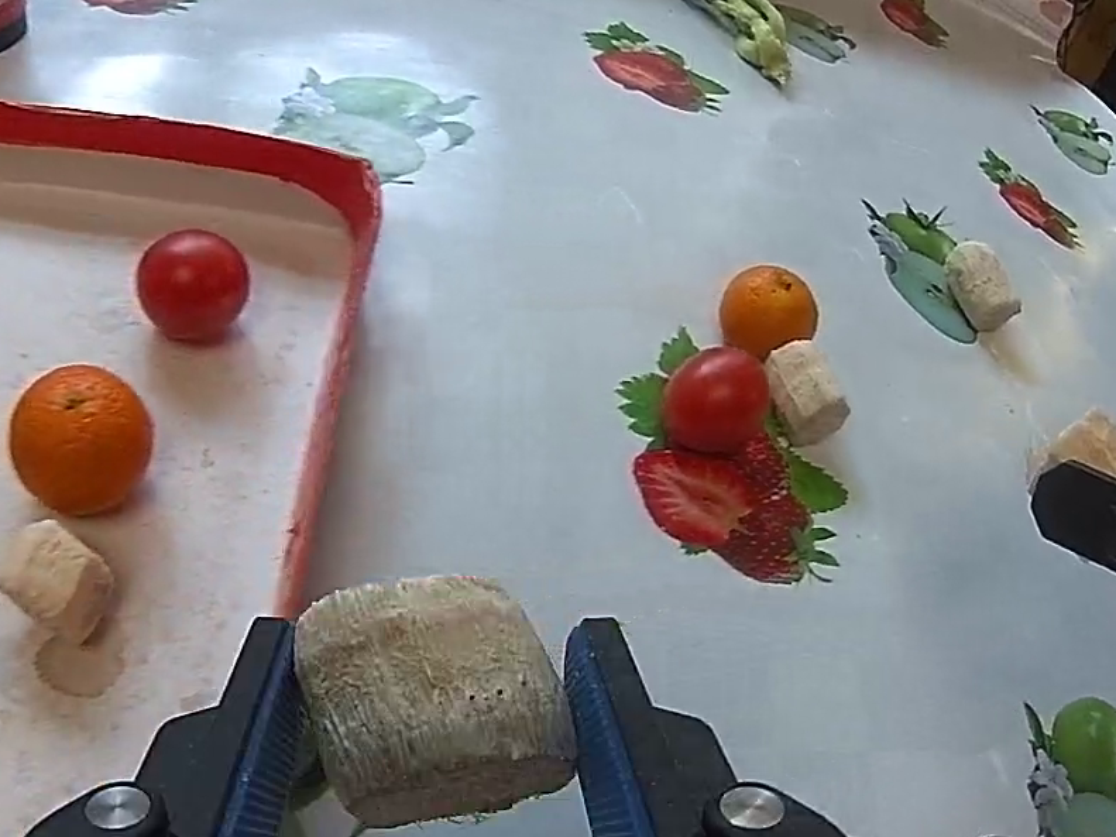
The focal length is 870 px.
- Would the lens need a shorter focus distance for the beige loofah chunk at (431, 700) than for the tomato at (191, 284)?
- yes
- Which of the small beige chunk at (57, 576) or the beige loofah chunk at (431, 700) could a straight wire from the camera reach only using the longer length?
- the small beige chunk
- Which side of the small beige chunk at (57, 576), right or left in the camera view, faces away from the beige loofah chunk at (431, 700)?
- left
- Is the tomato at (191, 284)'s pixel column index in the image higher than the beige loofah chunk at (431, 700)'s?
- no
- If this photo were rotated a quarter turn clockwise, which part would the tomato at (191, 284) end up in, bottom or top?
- top
